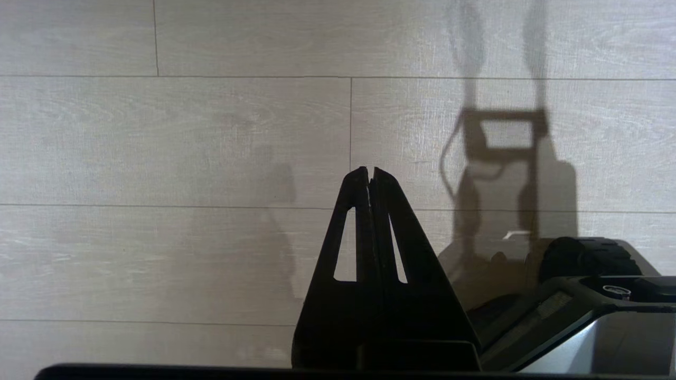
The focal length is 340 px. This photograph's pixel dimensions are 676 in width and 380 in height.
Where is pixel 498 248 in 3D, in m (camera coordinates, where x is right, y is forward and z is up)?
(0.249, 0.535, -0.089)

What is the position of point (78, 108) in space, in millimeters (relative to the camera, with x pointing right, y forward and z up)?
(-396, 514, 126)

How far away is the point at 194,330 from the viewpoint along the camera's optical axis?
56.3 centimetres

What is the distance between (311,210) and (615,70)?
1.597ft

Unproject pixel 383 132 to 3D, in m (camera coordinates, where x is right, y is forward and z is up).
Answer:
(0.065, 0.511, 0.089)

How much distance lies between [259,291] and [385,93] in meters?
0.36

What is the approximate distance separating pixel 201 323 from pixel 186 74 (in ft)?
1.30

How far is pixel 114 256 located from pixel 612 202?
787 mm

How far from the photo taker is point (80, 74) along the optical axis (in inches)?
19.92

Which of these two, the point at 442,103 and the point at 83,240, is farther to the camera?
the point at 83,240

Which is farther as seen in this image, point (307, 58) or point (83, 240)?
point (83, 240)

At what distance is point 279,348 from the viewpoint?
1.852ft

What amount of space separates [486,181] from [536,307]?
21.9 centimetres

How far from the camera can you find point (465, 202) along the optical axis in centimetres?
52.6

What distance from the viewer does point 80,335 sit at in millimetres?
569

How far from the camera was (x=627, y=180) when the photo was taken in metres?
0.51

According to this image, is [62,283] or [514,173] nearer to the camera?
[514,173]

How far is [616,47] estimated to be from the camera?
1.591ft

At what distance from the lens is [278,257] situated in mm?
542

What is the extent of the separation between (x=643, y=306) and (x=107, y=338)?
724mm

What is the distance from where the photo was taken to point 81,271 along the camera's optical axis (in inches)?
21.76
